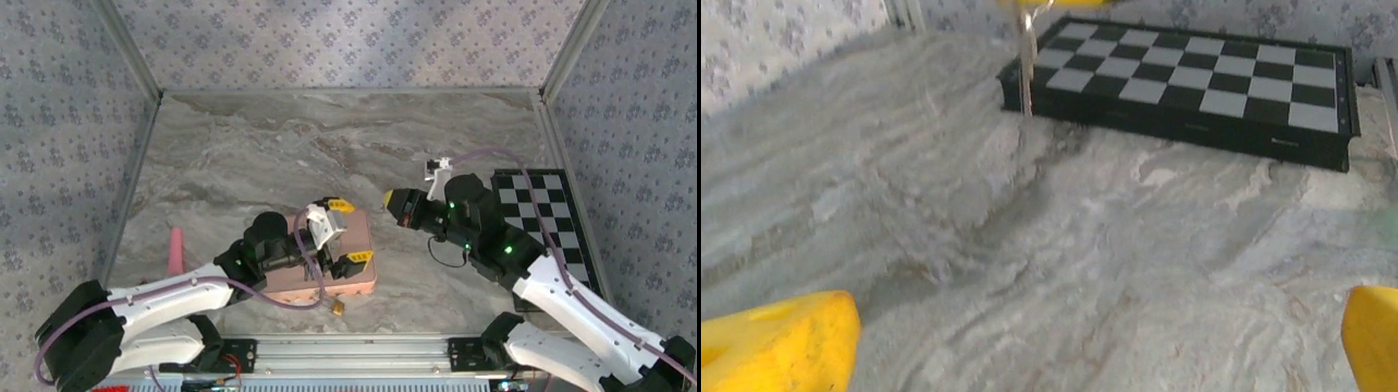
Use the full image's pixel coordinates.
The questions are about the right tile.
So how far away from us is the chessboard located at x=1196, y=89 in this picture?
19.0 inches.
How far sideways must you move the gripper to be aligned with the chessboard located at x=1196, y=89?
For the chessboard located at x=1196, y=89: 4.2 inches right.
